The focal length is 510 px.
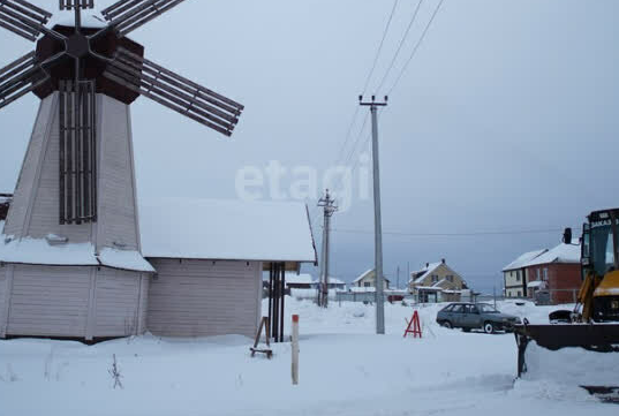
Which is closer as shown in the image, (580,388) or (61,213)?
(580,388)

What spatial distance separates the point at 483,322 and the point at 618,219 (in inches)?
716

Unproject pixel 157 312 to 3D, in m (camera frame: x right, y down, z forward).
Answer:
(-5.30, 3.66, 17.40)

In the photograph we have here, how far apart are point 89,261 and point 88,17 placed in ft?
24.8

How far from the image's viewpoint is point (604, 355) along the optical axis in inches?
299

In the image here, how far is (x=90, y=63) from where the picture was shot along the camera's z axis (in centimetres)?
1545

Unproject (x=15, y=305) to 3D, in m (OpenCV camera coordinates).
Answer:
(-8.08, 2.70, 13.69)

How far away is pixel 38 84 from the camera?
15233mm

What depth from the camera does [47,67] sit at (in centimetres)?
1517

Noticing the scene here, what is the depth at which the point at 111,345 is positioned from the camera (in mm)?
13904

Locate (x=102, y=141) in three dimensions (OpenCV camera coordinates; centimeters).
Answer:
(-624, -200, 1522)

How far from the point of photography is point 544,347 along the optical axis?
814cm

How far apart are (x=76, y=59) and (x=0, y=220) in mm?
7527

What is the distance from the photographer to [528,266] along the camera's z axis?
186 ft

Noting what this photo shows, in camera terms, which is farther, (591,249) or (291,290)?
(291,290)

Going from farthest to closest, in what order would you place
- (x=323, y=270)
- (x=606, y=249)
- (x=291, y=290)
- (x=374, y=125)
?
(x=291, y=290) → (x=323, y=270) → (x=374, y=125) → (x=606, y=249)

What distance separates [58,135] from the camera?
15066 millimetres

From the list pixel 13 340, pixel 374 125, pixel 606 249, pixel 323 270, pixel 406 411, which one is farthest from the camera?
pixel 323 270

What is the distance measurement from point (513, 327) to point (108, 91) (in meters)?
13.3

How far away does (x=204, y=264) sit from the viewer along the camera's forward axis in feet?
59.0

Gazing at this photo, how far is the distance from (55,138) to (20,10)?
165 inches

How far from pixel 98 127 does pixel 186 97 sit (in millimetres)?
2814
